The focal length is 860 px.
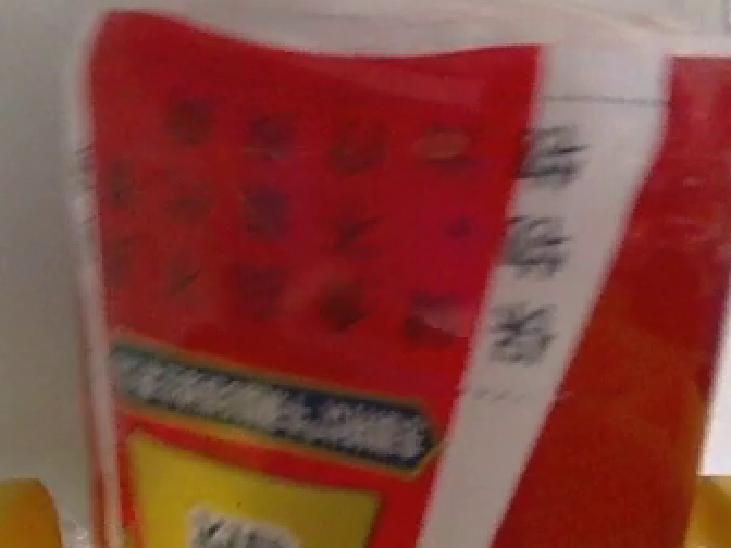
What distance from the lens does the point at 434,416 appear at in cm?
7.1

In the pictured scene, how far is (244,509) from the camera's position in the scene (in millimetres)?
74

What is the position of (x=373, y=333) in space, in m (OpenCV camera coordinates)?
(0.001, 0.005, 0.070)

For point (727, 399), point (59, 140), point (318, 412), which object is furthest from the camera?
point (727, 399)

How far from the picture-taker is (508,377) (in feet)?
0.23

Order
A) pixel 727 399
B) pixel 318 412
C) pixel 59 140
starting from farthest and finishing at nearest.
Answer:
pixel 727 399
pixel 59 140
pixel 318 412

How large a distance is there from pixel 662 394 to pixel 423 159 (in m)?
0.03

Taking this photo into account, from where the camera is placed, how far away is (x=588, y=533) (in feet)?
0.24

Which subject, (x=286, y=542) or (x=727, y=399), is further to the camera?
(x=727, y=399)

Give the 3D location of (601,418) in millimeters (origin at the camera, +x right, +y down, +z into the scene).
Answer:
(20, 12, 72)

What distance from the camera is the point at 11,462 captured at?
11.2cm

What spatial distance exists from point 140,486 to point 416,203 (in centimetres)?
3.6

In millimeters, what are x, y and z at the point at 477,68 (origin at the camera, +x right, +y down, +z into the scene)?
(10, -18, 73)

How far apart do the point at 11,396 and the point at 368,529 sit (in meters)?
0.06

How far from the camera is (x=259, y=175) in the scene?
74 mm

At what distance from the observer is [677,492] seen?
79 millimetres

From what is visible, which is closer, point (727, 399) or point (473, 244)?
point (473, 244)

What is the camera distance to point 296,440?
7.2 cm

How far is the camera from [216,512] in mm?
75
